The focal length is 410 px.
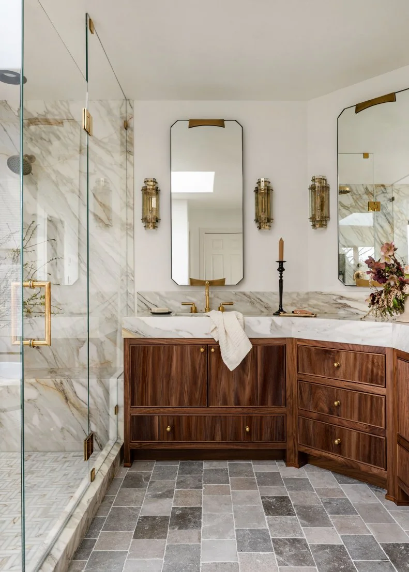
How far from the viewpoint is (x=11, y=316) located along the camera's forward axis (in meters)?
1.25

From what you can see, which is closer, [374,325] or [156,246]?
[374,325]

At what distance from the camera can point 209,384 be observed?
2.58 m

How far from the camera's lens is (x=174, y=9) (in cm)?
210

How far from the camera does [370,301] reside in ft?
7.59

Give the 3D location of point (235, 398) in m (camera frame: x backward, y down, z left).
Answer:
(-2.57, 0.71, -0.19)

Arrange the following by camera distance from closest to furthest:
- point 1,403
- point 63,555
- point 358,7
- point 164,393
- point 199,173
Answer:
point 1,403 < point 63,555 < point 358,7 < point 164,393 < point 199,173

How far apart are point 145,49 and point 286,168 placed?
1290mm

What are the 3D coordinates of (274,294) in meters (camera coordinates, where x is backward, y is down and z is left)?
(-3.08, 0.07, -0.53)

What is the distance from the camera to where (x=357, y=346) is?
7.56 ft

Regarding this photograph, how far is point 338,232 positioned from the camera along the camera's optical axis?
2949mm

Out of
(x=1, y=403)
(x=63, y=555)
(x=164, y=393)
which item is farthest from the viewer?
(x=164, y=393)

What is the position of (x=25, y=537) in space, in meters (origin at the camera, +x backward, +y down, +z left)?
(-1.36, 0.84, 0.60)

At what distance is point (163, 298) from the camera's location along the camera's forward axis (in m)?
3.07

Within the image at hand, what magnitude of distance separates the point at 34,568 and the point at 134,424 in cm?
117

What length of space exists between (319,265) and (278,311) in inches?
21.1

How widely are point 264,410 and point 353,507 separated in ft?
2.34

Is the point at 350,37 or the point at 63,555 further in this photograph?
the point at 350,37

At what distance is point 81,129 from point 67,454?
4.98 feet

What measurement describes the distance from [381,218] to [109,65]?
80.4 inches

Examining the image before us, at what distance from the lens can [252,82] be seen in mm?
2824

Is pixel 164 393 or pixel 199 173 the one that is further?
pixel 199 173

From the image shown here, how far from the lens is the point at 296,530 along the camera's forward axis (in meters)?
1.87
